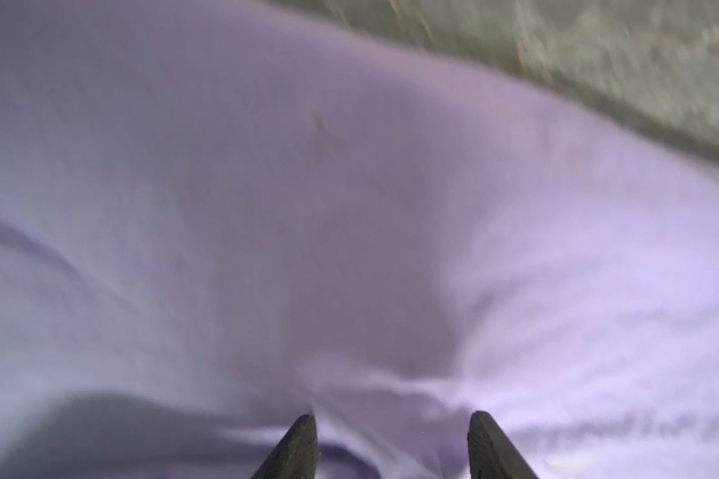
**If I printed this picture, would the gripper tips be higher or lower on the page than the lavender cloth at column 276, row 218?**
lower

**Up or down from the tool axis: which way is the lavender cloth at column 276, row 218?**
up

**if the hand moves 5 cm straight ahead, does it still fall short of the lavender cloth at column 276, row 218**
no

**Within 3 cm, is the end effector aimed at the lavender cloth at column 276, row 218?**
no

